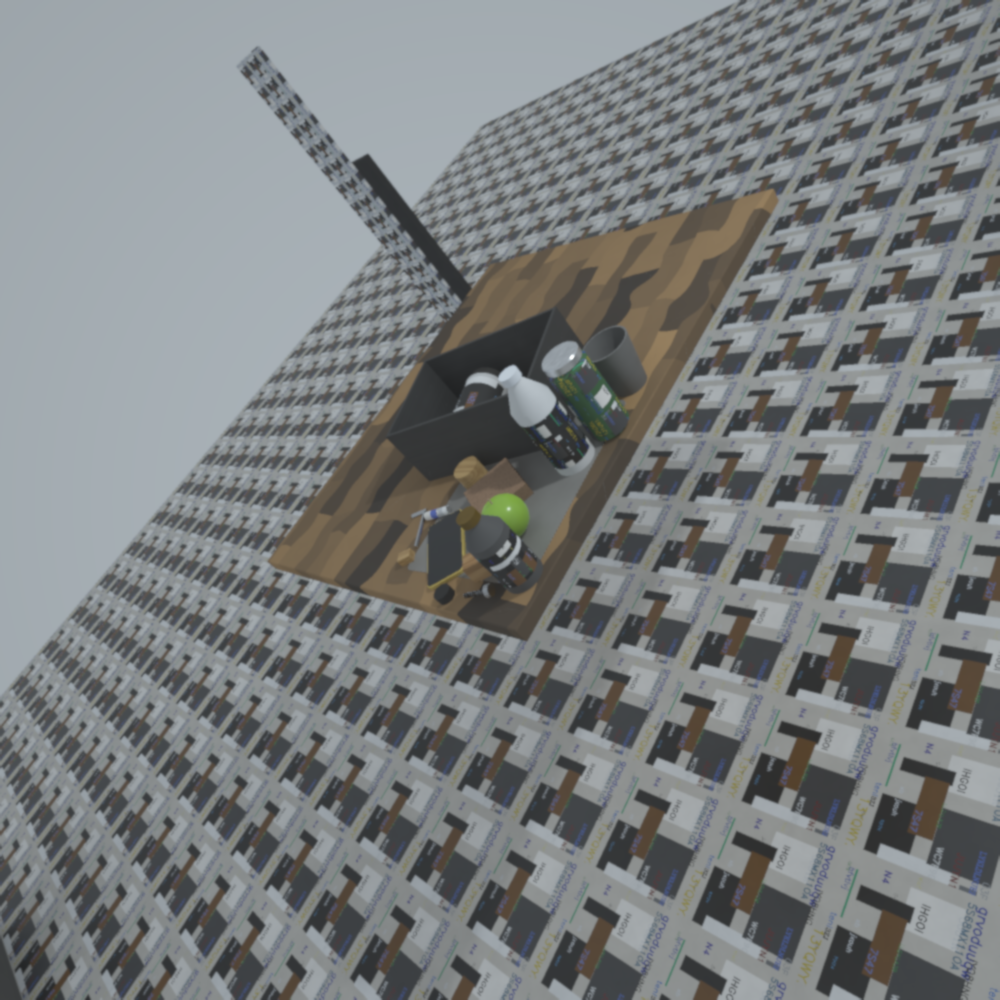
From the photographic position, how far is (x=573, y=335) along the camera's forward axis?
1287 millimetres

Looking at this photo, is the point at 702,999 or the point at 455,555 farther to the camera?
the point at 702,999

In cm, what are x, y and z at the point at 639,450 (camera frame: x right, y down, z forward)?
(45.8, -16.3, 254.1)

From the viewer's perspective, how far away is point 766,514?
2.048m

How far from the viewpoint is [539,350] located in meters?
1.195

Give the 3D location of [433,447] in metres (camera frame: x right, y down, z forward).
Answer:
(-0.113, -0.089, 1.310)

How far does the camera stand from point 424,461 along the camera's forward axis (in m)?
1.347

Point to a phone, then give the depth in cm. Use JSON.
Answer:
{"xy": [445, 551], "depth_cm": 119.9}

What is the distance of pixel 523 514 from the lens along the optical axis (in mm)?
1097

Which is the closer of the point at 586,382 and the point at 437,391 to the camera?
the point at 586,382

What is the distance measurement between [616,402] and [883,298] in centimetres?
161.4

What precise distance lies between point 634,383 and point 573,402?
0.130 m

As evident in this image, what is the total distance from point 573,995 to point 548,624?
0.956 meters

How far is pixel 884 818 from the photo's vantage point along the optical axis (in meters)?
1.421

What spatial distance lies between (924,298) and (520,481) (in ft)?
5.488

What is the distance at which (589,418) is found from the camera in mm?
1115

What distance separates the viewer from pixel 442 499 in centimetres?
132.4

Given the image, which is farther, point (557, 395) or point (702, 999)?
point (702, 999)
